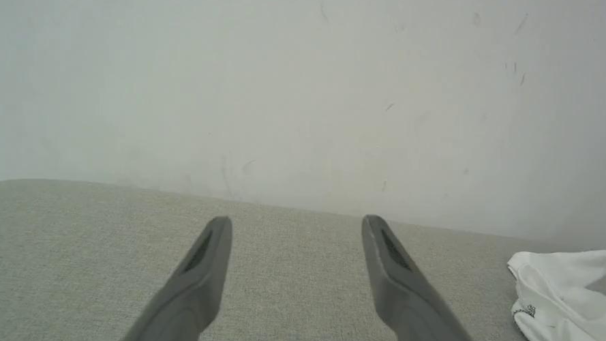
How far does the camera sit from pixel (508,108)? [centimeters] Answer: Roughly 49.7 cm from the viewpoint.
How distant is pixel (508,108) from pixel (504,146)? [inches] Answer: Roughly 2.5 in.
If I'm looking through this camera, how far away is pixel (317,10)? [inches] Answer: It's 17.3 in away.
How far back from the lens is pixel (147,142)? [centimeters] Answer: Its depth is about 51.6 cm.
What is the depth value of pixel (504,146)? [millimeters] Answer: Maybe 524 mm.
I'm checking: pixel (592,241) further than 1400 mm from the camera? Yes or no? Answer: No.
